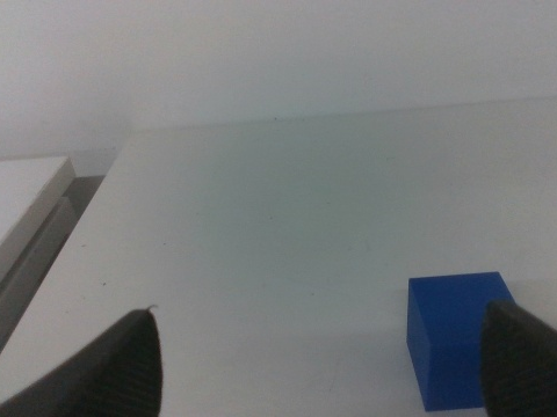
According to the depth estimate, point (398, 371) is 30 cm from the camera.
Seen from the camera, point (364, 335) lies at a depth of 33 cm.
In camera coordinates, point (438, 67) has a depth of 59 cm.
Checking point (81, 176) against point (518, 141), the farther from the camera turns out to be point (81, 176).
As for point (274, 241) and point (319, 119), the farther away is point (319, 119).
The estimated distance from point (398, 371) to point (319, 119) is 37 cm.
